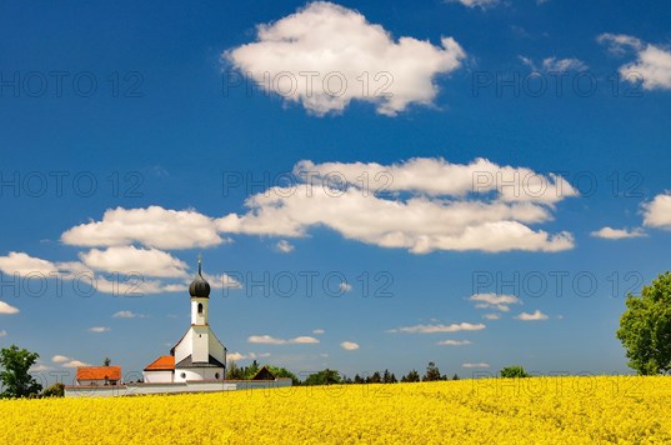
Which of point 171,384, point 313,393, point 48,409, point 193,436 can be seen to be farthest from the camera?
point 171,384

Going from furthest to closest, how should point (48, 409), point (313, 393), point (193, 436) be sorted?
point (313, 393) → point (48, 409) → point (193, 436)

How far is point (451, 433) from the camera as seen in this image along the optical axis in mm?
22954

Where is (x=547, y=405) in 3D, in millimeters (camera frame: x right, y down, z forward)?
(9058, 7803, 29171)

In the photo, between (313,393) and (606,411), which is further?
(313,393)

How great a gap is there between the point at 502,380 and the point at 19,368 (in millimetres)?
60117

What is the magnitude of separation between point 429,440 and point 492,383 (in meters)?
17.3

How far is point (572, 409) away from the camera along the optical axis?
2852 centimetres

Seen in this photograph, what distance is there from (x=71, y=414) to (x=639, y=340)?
159 ft

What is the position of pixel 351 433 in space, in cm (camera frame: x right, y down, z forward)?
(54, 696, 2273)

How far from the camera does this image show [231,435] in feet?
70.8

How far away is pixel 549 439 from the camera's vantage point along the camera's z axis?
22677 millimetres

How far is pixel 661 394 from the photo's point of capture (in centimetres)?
3350

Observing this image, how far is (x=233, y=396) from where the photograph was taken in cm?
3235

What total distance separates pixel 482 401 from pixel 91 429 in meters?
16.9

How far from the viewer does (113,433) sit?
73.7 ft

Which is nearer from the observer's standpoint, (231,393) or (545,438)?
(545,438)

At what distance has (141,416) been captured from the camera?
24.8m

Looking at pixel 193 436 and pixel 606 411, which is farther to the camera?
pixel 606 411

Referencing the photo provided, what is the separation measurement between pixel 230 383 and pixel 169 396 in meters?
22.7

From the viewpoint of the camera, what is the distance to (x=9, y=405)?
2986 cm

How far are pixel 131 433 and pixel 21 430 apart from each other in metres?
3.94

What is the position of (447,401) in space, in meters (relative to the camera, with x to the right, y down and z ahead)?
(5.26, 8.37, 32.02)
